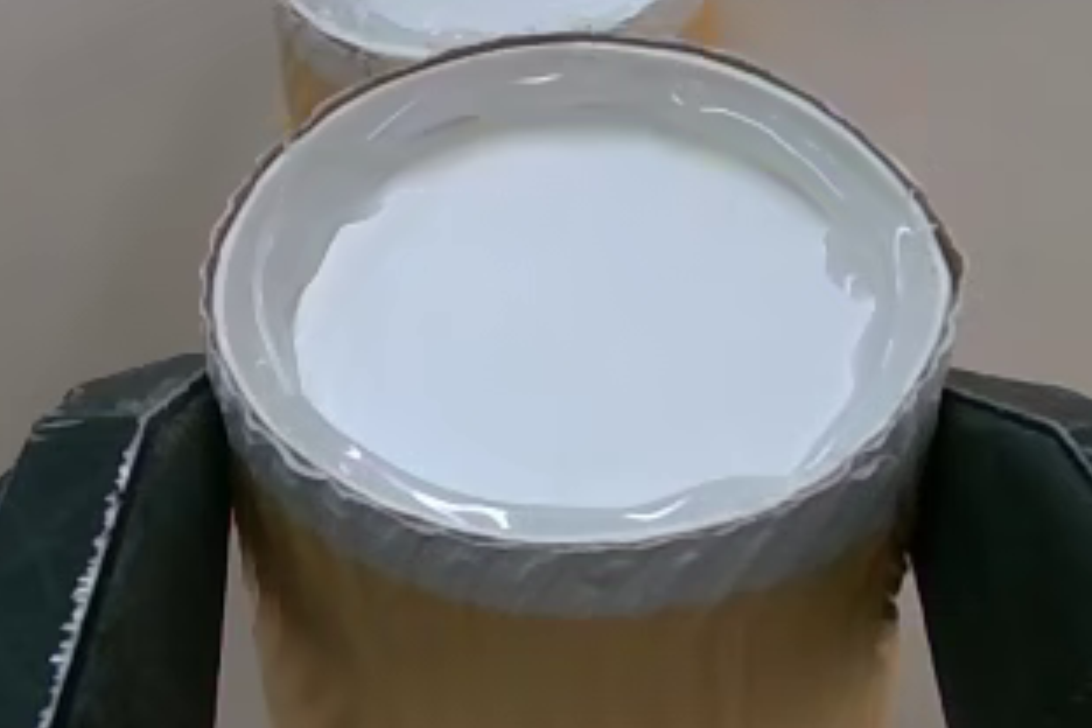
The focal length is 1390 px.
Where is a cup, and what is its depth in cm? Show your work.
Pixel: (586, 313)
Edge pixels: (235, 458), (901, 572)
Apparent size = √((901 − 235)² + (572 − 458)²) = 676 px
True size ≈ 4.7 cm
Distance from the camera = focal length × true size / apparent size = 1390 × 4.7 / 676 = 9.7 cm
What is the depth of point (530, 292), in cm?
10.1
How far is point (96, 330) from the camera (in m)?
0.229
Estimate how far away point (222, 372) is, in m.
0.094
